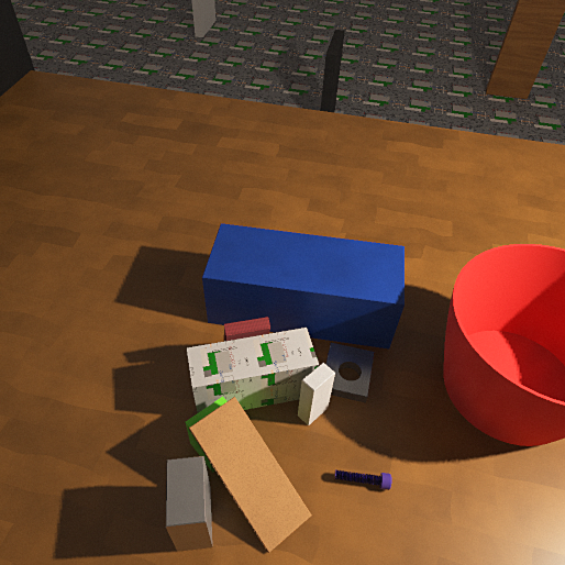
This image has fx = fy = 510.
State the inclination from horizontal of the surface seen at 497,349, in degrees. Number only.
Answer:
0
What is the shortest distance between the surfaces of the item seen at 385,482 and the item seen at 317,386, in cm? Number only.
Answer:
5.6
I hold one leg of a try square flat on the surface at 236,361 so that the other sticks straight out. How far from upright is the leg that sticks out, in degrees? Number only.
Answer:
0
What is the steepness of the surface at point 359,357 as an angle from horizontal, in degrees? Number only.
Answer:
1
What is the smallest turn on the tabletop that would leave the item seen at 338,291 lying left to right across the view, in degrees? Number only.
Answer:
9
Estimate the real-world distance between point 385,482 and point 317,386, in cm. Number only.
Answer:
11.4
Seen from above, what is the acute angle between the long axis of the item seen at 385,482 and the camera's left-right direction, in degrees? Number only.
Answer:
6
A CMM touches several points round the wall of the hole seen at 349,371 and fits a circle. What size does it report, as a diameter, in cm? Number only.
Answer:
2.6
